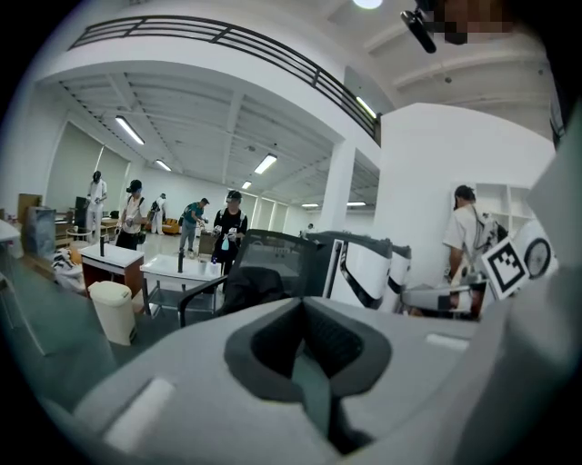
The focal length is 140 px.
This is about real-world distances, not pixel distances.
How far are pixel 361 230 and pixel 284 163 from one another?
3.519m

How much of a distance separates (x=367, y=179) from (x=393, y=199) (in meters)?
1.442

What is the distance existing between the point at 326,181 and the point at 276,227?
2.732m

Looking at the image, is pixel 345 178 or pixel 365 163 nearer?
pixel 345 178

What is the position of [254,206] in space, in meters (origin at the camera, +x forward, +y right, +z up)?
(5.474, -1.686, 1.032)

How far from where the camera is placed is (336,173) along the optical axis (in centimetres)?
167.8

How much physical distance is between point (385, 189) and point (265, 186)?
426.6 cm

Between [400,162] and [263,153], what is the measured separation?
2.819 metres

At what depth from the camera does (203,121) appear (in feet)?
6.109

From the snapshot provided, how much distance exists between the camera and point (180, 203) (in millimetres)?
4386

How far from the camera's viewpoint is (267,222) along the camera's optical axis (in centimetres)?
547.7

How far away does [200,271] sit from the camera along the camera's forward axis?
1025mm

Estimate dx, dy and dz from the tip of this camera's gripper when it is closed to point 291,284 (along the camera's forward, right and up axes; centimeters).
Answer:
(62.7, -2.9, -24.4)

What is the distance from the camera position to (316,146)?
7.679 feet

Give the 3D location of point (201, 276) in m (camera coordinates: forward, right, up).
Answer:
(1.010, -0.799, -0.385)

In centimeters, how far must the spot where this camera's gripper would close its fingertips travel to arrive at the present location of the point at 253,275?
54.0

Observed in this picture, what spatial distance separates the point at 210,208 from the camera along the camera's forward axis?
499.8 centimetres

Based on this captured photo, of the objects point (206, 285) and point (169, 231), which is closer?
point (206, 285)

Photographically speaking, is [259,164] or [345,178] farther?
[259,164]

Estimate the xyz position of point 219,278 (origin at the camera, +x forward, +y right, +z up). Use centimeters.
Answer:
(73.3, -44.8, -27.9)

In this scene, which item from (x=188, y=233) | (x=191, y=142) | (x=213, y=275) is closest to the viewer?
(x=213, y=275)

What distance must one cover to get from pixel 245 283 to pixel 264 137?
2.709 meters

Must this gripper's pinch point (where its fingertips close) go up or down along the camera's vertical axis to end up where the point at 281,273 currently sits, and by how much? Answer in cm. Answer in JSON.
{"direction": "down", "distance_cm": 19.6}

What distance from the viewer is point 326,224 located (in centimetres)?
169.4

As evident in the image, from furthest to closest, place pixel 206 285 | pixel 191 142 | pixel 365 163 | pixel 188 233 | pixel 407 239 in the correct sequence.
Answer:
pixel 188 233 → pixel 191 142 → pixel 365 163 → pixel 407 239 → pixel 206 285

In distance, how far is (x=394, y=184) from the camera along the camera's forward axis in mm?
1882

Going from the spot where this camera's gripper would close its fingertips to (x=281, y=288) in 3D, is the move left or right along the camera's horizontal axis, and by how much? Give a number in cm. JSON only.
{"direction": "left", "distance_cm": 7.2}
